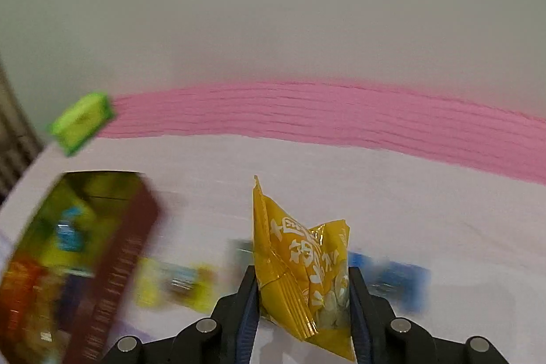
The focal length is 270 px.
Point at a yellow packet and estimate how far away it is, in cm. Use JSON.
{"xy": [301, 264], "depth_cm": 11.0}
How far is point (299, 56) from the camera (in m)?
0.363
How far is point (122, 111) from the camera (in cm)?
40.5
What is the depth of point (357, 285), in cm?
10.4
